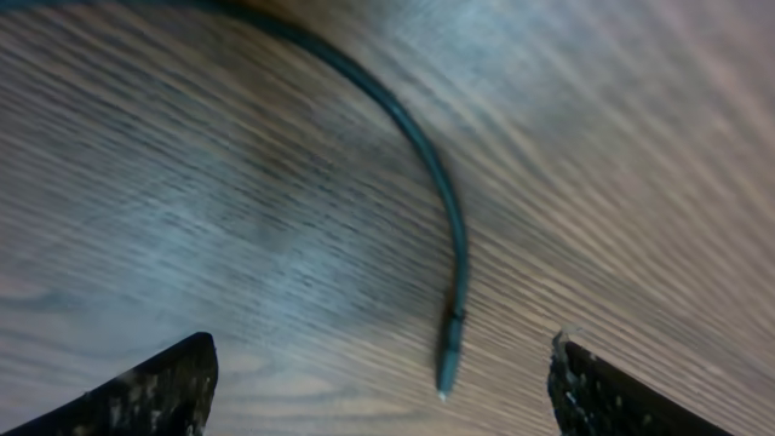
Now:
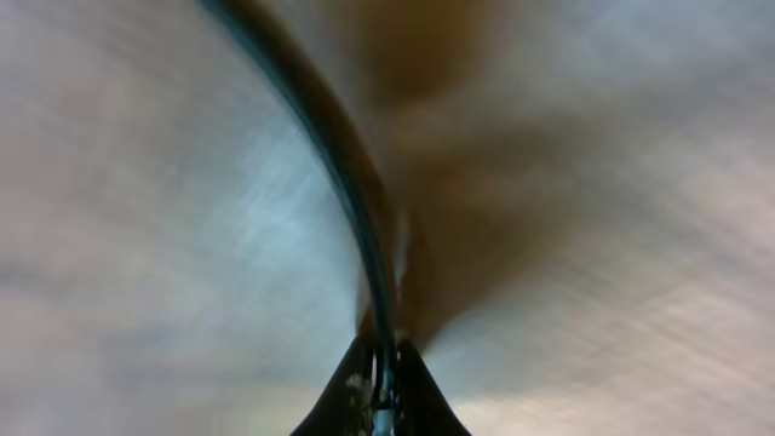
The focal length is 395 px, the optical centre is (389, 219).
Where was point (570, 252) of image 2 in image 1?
[475, 260]
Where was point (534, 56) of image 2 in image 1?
[455, 156]
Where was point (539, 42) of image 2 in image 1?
[457, 150]
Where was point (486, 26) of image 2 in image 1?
[432, 142]
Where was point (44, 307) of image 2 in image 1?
[61, 339]
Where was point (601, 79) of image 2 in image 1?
[486, 168]
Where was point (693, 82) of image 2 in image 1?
[525, 170]
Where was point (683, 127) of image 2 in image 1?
[524, 191]
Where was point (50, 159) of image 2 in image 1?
[128, 212]
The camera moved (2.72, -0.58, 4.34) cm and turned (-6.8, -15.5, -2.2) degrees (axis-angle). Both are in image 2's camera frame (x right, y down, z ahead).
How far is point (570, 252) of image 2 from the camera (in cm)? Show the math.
In image 1: (475, 260)
Lens distortion: small
Corrected for the turn = (475, 260) rotated by (6.8, 15.5, 2.2) degrees = (595, 220)
Parallax in y = 220 - 252 = -32 px
Pixels from centre = 220 - 219 = 1 px
Depth = (focal length · move down - pixels from centre · move ahead) / parallax = (395 · (-0.58) - 1 · 4.34) / (-32) = (-229.1 - 4.34) / (-32) = -233.44 / (-32) = 7.3 cm
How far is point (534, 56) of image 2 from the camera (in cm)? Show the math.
In image 1: (455, 156)
Lens distortion: small
Corrected for the turn = (455, 156) rotated by (6.8, 15.5, 2.2) degrees = (581, 104)
Parallax in y = 104 - 56 = 48 px
Pixels from centre = 104 - 219 = -115 px
Depth = (focal length · move down - pixels from centre · move ahead) / parallax = (395 · (-0.58) - (-115) · 4.34) / 48 = (-229.1 - (-499.1)) / 48 = 270 / 48 = 5.6 cm
